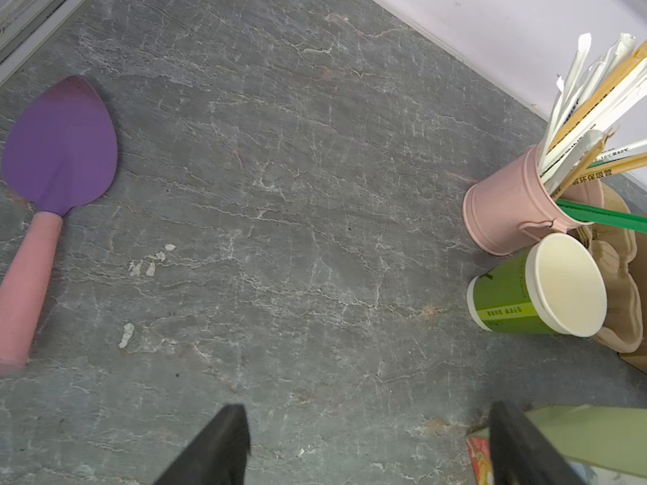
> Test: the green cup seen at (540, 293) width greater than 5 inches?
No
